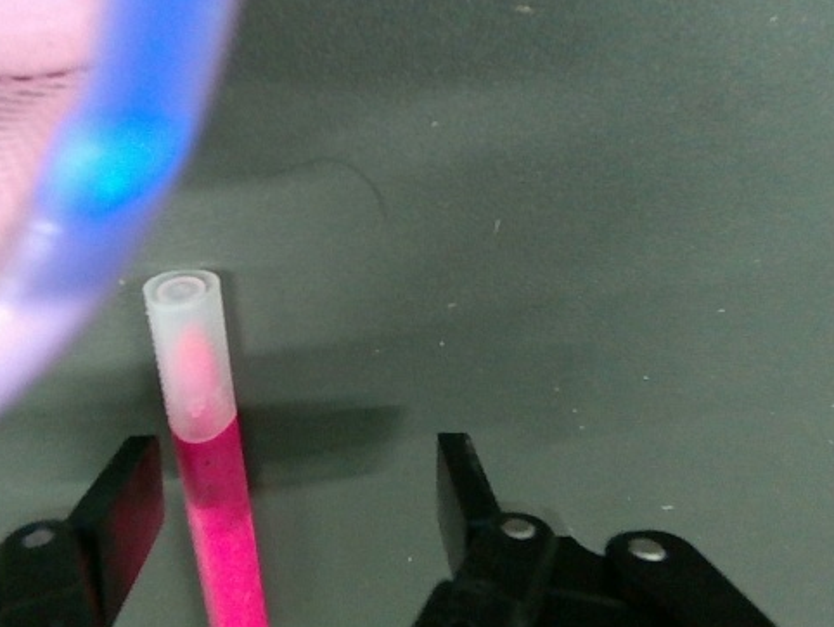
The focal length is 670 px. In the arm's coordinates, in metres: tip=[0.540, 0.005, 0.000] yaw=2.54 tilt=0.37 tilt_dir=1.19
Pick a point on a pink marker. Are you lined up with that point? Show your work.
Pink marker: pixel (205, 475)
Spot straight below the gripper: (299, 472)
Gap right in the picture ≈ -0.022 m
Gap up in the picture ≈ 0.011 m
Picture right, in the arm's axes = (cos(yaw), sin(yaw)) = (cos(2.54), sin(2.54)) = (-0.824, 0.566)
Picture up, in the arm's axes = (-sin(yaw), cos(yaw)) = (-0.566, -0.824)
Move = gap right × picture right + gap up × picture up = -0.022 × (-0.824, 0.566) + 0.011 × (-0.566, -0.824) = (0.012, -0.022) m
Target = tip + move = (0.540, 0.005) + (0.012, -0.022) = (0.552, -0.017) m
Distance to move = √(0.012² + (-0.022)²) = 0.025 m
Lined up (within 0.02 m)? 0.025 ≥ 0.02, so no
